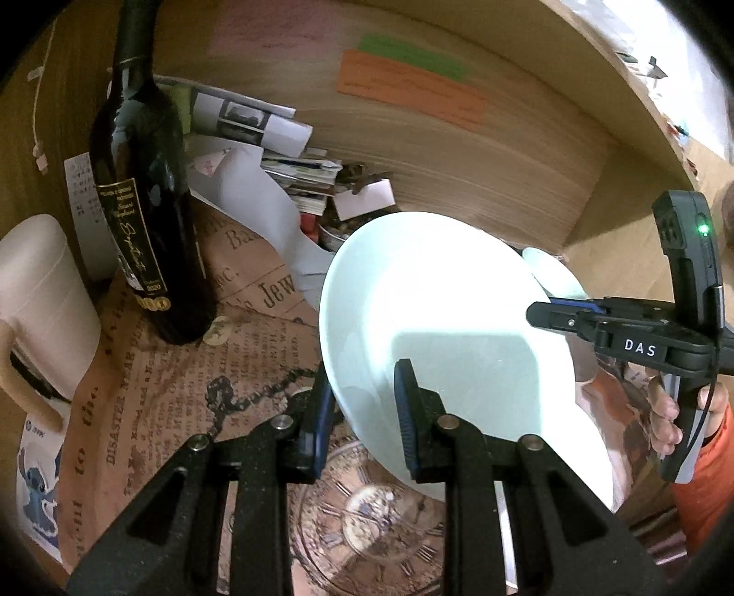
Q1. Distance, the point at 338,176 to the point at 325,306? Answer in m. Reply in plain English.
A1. My estimate is 0.239 meters.

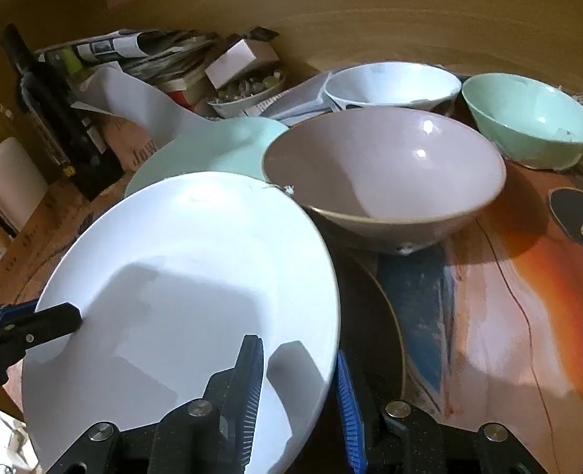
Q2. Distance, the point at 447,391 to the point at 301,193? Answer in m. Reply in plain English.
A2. My estimate is 0.151 meters.

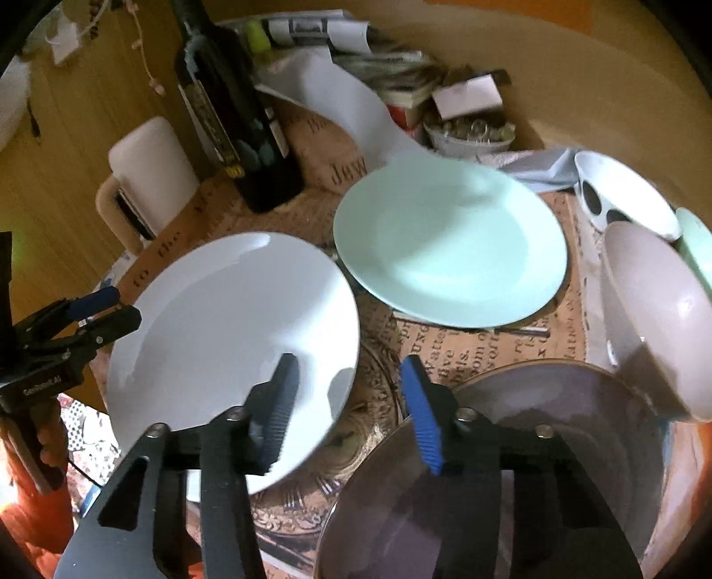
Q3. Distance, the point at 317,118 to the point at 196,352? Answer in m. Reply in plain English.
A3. My estimate is 0.234 meters.

